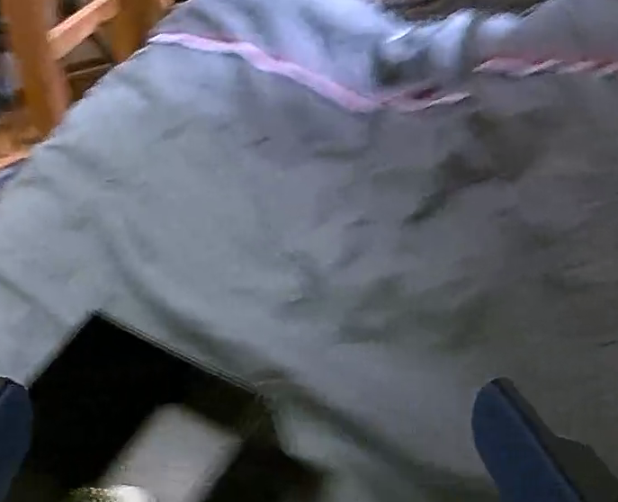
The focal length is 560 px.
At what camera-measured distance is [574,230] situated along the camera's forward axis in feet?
1.142

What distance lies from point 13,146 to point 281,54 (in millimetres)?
1877

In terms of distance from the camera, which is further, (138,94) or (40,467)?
(138,94)

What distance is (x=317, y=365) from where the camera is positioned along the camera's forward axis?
0.980 feet

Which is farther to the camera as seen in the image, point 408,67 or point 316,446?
point 408,67

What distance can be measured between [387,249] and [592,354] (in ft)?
0.493

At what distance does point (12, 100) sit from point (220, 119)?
129.8cm

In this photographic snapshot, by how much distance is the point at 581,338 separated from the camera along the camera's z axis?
291 mm

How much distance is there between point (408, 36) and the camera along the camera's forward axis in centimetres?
58.6

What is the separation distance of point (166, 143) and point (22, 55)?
1.112 ft

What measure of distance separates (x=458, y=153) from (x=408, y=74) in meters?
0.165

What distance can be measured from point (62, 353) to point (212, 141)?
233 millimetres

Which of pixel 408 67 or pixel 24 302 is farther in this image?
pixel 408 67

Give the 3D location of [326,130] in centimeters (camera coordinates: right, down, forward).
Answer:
(1.7, -10.6, 48.8)

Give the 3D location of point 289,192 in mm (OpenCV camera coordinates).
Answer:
(-15, -44, 426)

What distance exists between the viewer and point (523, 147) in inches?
16.50

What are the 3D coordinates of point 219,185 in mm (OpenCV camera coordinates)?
(-67, -50, 417)

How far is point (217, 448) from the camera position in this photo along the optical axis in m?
0.290

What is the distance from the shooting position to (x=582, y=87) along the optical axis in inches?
17.65

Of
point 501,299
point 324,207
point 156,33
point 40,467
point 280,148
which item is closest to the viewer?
point 40,467

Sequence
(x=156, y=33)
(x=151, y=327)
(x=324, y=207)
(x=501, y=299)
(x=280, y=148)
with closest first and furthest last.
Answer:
(x=501, y=299) → (x=151, y=327) → (x=324, y=207) → (x=280, y=148) → (x=156, y=33)

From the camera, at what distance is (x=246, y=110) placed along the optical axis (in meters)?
0.476

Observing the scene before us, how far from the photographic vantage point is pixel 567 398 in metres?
0.255
